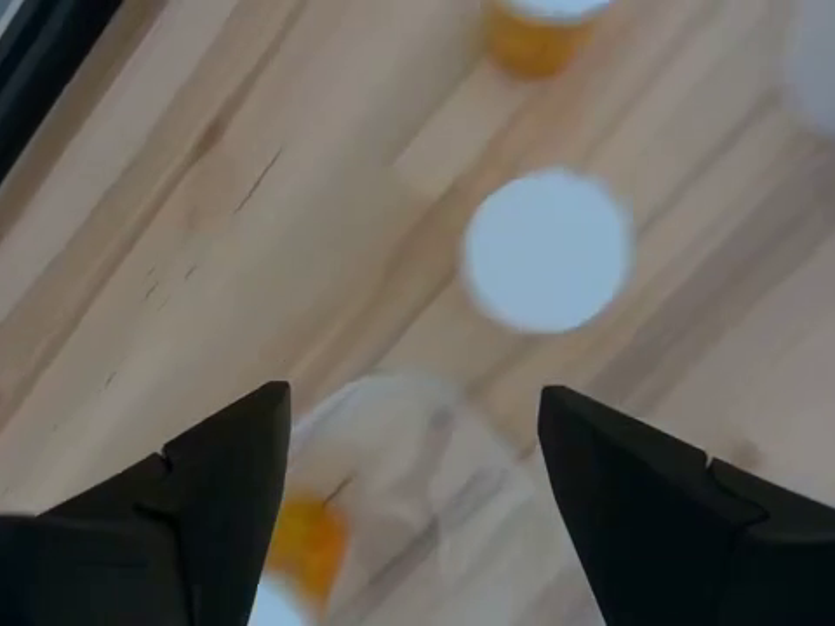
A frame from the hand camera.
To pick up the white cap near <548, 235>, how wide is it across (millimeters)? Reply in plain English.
Probably around 46 mm.

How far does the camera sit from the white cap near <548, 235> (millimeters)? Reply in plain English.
Somewhere near 153 mm.

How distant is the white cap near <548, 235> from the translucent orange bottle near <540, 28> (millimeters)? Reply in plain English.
I get 62 mm.

